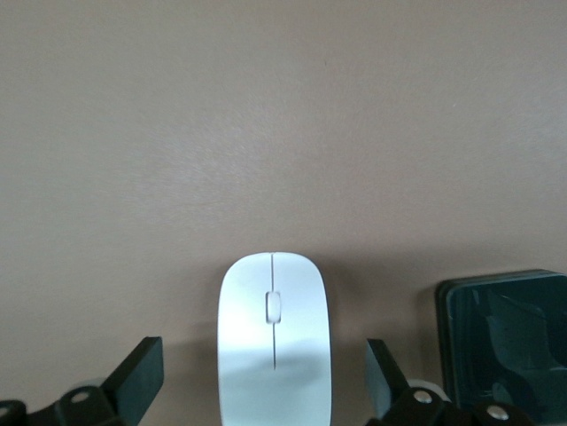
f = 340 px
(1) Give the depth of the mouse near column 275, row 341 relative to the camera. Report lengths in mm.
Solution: 171 millimeters
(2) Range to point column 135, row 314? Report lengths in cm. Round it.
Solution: 20 centimeters
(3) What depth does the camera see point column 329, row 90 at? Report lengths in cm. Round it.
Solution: 20 centimeters
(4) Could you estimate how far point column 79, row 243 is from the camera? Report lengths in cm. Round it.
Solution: 20 centimeters
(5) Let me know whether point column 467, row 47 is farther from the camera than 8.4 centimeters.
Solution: yes
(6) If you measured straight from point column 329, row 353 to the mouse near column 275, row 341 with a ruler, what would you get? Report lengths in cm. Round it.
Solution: 3 centimeters
